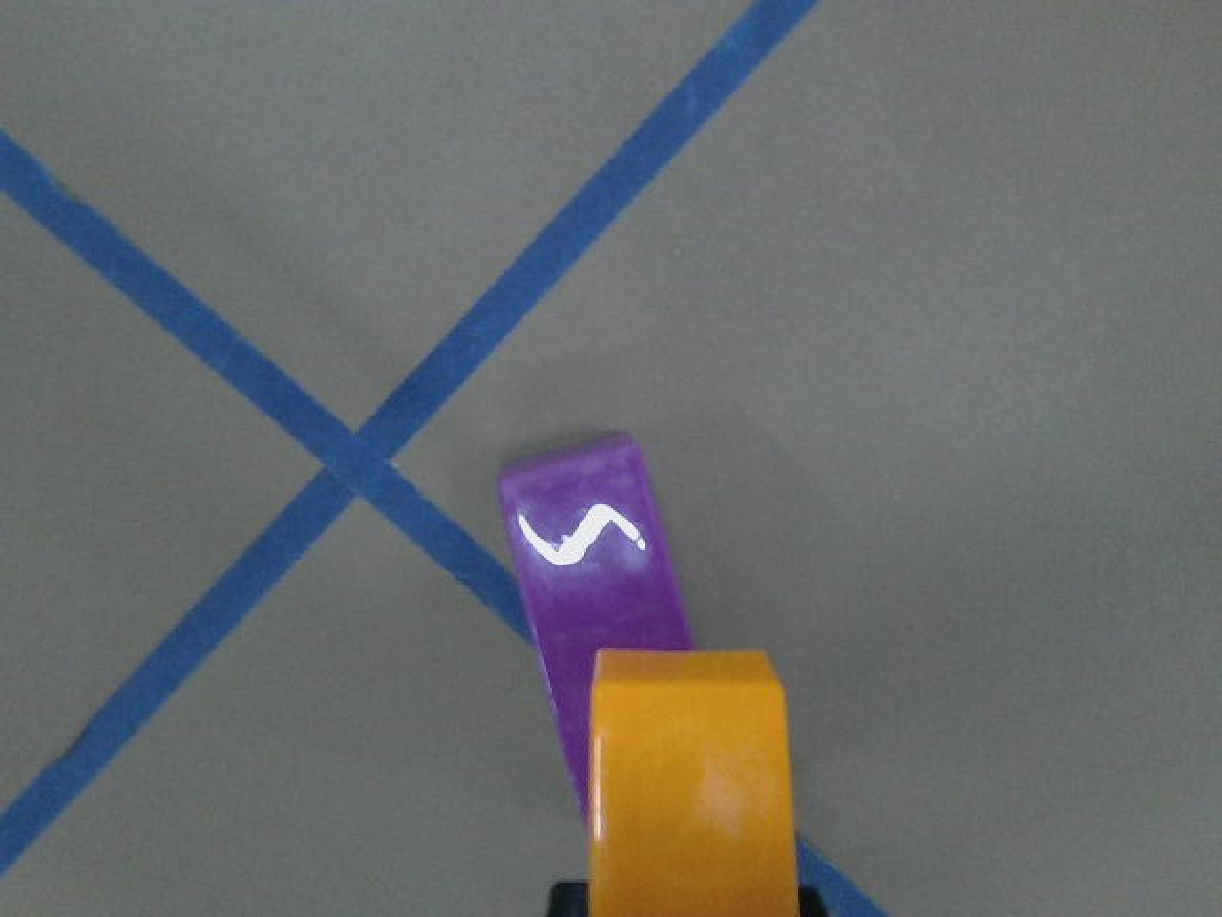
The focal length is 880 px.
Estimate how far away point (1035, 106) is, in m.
0.196
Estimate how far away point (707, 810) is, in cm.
13.6
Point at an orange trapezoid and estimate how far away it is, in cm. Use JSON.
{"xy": [690, 778], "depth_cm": 13.8}
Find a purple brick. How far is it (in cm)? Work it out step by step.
Position in the image: (590, 558)
Opposite edges: (533, 635), (680, 599)
Apparent span = sqrt((680 - 533)^2 + (635 - 599)^2) = 151 px
Actual span: about 3.1 cm
Depth = focal length * actual span / apparent span = 880 * 3.1 / 151 = 18.1 cm
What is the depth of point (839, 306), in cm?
20.0
